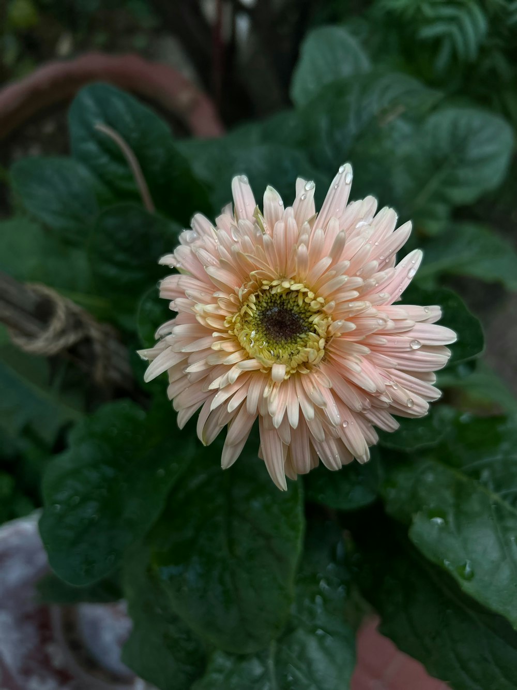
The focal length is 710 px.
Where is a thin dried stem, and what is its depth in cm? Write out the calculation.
Pixel: (131, 164)
Endpoints: (101, 122), (155, 209)
Size in pixels = sqrt((155 - 101)**2 + (209 - 122)**2) = 102 px
Physical size ~ 4.1 cm
Depth = focal length * physical size / size in pixels = 710 * 4.1 / 102 = 28.5 cm
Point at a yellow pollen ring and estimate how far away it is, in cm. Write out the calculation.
Pixel: (281, 325)
Endpoints: (241, 305), (324, 348)
Size in pixels = sqrt((324 - 241)**2 + (348 - 305)**2) = 93 px
Physical size ~ 2.8 cm
Depth = focal length * physical size / size in pixels = 710 * 2.8 / 93 = 21.4 cm
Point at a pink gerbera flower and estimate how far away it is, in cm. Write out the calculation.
Pixel: (298, 327)
Endpoints: (201, 217), (375, 440)
Size in pixels = sqrt((375 - 201)**2 + (440 - 217)**2) = 283 px
Physical size ~ 8.2 cm
Depth = focal length * physical size / size in pixels = 710 * 8.2 / 283 = 20.6 cm
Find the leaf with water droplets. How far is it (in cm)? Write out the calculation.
Pixel: (108, 487)
Endpoints: (59, 574), (158, 406)
Size in pixels = sqrt((158 - 59)**2 + (574 - 406)**2) = 195 px
Physical size ~ 7.0 cm
Depth = focal length * physical size / size in pixels = 710 * 7.0 / 195 = 25.5 cm
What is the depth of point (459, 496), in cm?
25.7
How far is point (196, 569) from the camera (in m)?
0.253
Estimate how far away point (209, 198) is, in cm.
30.4
